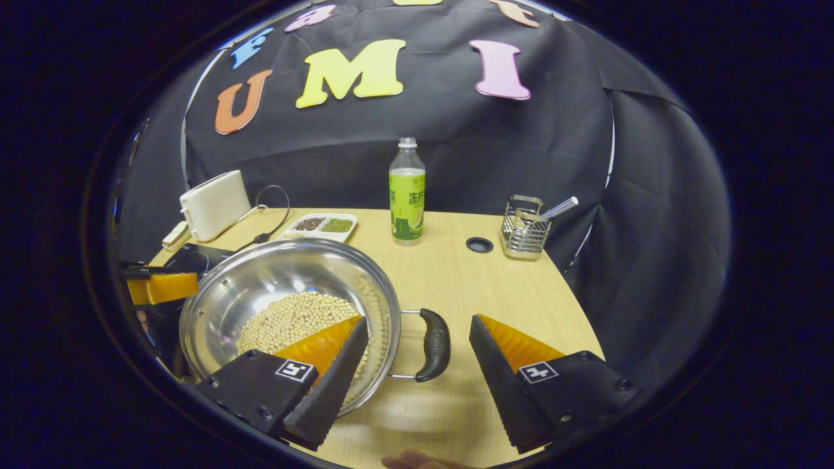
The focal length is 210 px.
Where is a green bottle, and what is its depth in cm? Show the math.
Position in the image: (406, 192)
Edges: (389, 189), (425, 189)
Apparent size = 425 - 389 = 36 px
Actual size ≈ 6.0 cm
Depth = focal length * actual size / apparent size = 210 * 6.0 / 36 = 35.0 cm
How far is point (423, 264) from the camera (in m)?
0.345
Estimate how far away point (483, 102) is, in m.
0.461
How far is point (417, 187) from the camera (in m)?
0.335
